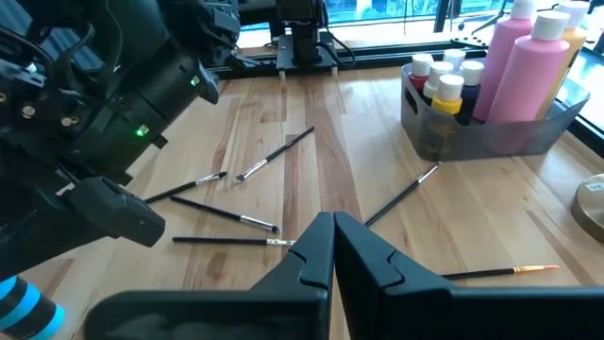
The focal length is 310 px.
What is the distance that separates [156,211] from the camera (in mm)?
366

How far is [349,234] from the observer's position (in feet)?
0.278

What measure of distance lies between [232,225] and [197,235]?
0.039 meters

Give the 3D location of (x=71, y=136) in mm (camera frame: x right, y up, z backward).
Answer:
(-155, 22, -197)

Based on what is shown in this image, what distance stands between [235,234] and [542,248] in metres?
0.309

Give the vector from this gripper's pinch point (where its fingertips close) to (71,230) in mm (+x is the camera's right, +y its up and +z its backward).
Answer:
(-166, -21, -89)

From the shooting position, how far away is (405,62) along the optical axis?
63.2cm

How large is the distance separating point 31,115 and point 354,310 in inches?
8.23

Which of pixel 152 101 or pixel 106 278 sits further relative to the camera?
pixel 106 278

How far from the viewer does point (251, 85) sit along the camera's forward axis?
608 mm

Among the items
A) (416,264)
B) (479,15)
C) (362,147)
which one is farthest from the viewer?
(479,15)

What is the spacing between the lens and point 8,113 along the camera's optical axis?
0.169m

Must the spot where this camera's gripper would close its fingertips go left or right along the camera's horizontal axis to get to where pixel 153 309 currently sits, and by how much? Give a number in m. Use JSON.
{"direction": "left", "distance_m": 0.028}

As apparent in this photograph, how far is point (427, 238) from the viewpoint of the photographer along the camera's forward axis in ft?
1.031

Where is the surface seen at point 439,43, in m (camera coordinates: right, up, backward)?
(0.288, 0.277, -0.669)

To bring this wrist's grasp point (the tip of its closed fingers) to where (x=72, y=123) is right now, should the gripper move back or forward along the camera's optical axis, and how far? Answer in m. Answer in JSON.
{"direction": "forward", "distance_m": 0.084}

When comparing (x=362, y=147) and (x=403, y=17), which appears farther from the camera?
(x=403, y=17)

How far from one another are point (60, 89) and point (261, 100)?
389 mm

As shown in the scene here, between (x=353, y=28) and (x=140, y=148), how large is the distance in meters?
3.464

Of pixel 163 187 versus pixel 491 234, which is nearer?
pixel 491 234

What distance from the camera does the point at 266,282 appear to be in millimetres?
60

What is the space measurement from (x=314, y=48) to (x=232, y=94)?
19.1 cm

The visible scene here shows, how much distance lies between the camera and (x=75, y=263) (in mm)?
315

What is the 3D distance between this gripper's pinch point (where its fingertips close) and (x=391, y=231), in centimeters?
23.2

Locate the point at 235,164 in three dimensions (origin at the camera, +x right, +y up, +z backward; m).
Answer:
(-0.100, 0.007, -0.423)

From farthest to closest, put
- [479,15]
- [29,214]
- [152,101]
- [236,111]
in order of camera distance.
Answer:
[479,15]
[236,111]
[152,101]
[29,214]

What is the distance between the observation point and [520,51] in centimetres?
31.4
